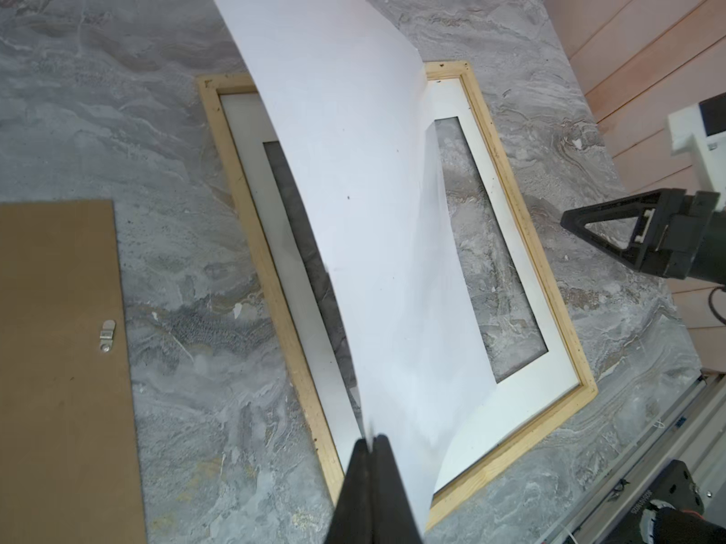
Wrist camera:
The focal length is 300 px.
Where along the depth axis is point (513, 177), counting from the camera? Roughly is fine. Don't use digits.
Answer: three hundred ninety-six millimetres
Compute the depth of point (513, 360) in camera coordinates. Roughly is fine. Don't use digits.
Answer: three hundred fifty-seven millimetres
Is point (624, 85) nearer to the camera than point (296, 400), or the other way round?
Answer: point (296, 400)
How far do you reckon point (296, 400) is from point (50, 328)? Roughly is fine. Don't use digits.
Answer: one hundred eighty-nine millimetres
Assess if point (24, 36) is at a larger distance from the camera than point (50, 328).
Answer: yes
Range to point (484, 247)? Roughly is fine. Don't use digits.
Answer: three hundred eighty-one millimetres
